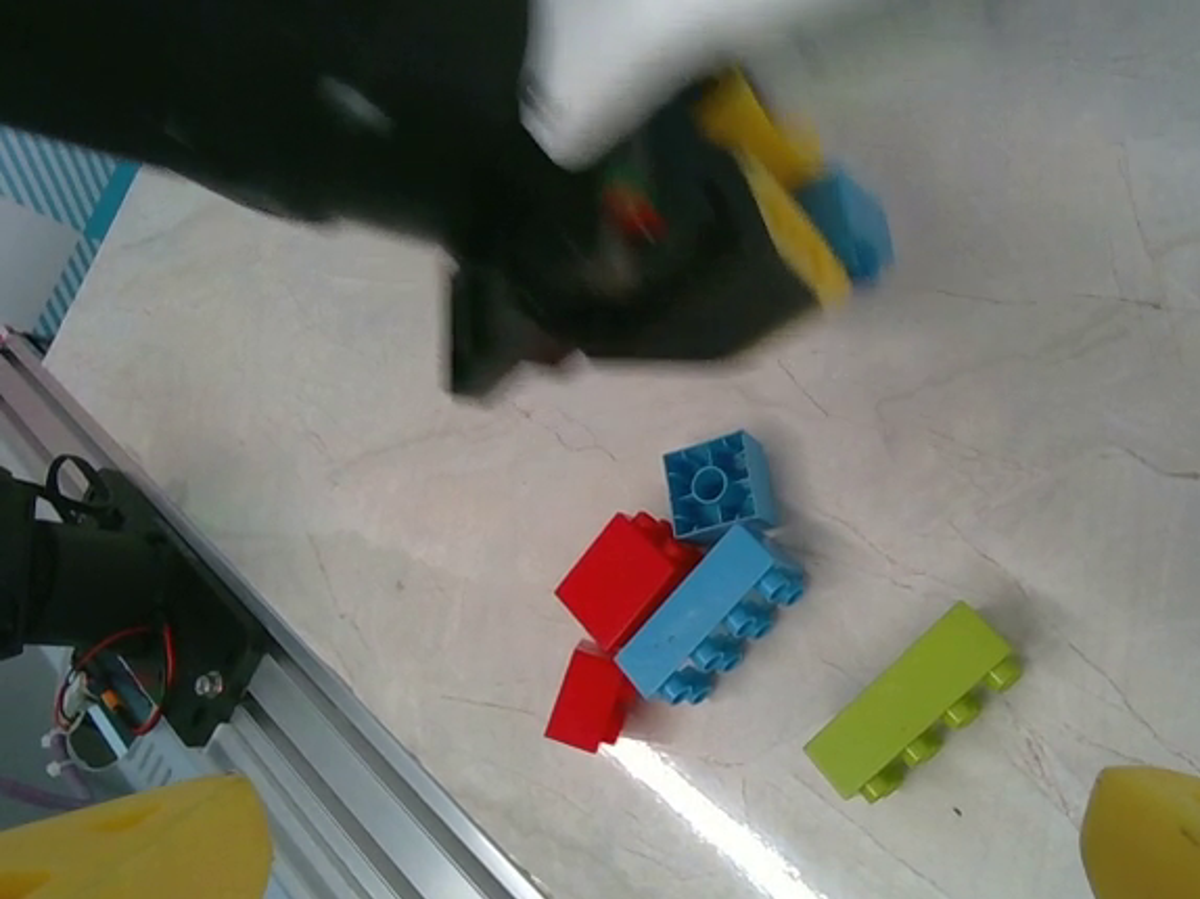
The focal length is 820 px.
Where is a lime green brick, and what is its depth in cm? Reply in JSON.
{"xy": [885, 732], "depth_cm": 23.1}
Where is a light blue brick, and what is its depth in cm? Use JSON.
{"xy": [843, 210], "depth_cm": 21.5}
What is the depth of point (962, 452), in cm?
26.7
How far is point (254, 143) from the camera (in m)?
0.132
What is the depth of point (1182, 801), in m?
0.079
